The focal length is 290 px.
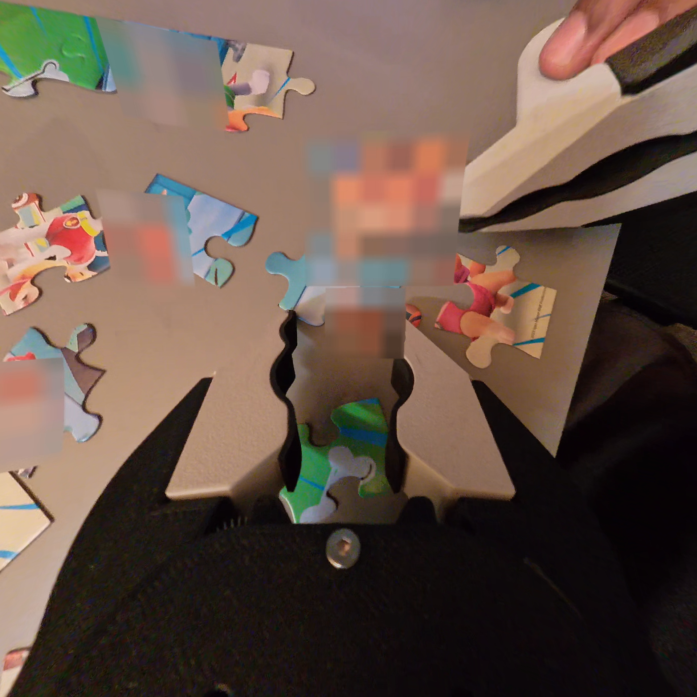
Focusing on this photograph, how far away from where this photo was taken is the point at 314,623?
4.2 centimetres

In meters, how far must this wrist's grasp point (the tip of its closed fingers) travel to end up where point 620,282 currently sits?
0.219

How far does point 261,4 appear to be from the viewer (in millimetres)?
175

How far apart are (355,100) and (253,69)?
6.1cm

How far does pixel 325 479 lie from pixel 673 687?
0.167 meters

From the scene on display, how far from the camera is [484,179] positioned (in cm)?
10.5

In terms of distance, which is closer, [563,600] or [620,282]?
[563,600]

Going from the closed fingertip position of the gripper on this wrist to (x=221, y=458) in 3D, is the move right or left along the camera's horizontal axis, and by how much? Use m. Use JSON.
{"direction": "left", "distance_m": 0.030}

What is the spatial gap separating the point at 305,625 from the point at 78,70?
0.273 metres

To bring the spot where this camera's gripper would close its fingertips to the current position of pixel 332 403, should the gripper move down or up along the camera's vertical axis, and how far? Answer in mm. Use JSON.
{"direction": "down", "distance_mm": 42}

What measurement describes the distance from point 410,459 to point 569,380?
13.2 centimetres

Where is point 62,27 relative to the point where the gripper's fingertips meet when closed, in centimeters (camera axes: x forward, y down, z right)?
(1.4, -16.9, -16.4)

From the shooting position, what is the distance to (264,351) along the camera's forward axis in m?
0.106

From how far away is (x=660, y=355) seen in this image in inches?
9.49

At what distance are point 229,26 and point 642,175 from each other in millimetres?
226

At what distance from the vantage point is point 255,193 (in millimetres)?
160

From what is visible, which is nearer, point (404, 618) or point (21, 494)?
point (404, 618)

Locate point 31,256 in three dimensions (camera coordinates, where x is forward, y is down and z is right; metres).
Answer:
(0.151, -0.047, -0.163)

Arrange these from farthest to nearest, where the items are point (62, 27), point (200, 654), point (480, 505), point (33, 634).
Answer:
1. point (62, 27)
2. point (33, 634)
3. point (480, 505)
4. point (200, 654)

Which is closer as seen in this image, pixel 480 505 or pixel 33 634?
pixel 480 505

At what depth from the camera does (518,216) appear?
11.7 centimetres

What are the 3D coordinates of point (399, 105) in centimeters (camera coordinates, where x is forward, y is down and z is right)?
(17.0, -14.1, 3.0)

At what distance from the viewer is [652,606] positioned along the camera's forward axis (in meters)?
0.138

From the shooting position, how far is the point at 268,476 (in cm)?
6.7

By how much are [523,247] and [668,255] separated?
158mm

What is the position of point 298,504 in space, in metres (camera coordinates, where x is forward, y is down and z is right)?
(0.141, 0.075, -0.024)

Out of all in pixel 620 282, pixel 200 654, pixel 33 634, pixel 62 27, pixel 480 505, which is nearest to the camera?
pixel 200 654
